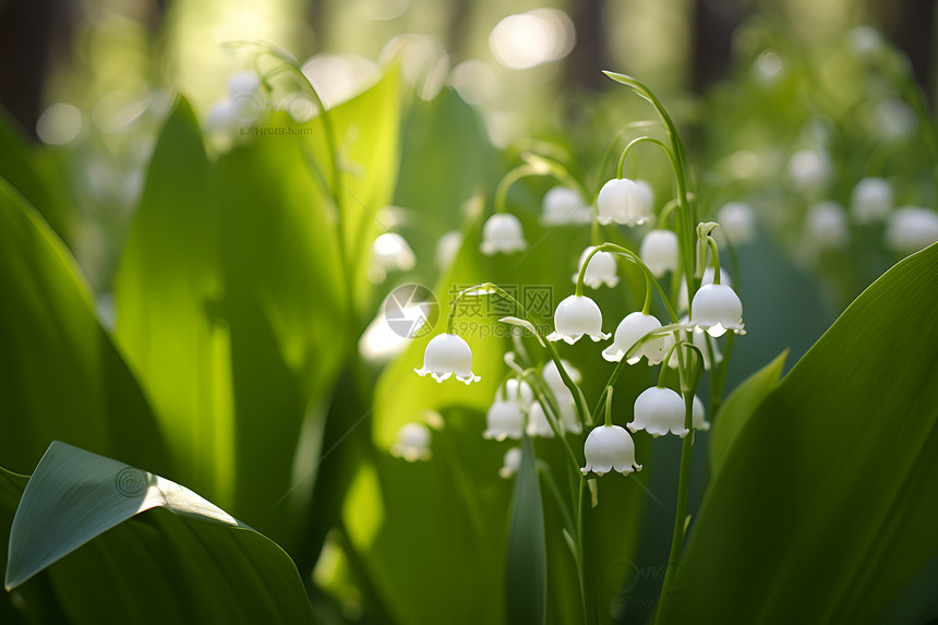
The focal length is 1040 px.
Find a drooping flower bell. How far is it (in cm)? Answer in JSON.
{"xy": [448, 359], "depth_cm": 14.3}
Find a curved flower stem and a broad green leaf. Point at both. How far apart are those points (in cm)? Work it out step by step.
Curved flower stem: at (680, 178), depth ≈ 13.8 cm
Broad green leaf: at (180, 310), depth ≈ 19.4 cm
Difference across the image ≈ 8.4 cm
Depth difference = 19.4 − 13.8 = 5.6 cm
Total distance = √(difference across the image² + depth difference²) = √(8.4² + 5.6²) = 10.1 cm
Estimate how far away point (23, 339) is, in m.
0.175
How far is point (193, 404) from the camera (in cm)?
19.5
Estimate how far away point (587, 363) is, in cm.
15.9
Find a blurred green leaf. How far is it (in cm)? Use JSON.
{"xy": [742, 408], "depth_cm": 15.8}
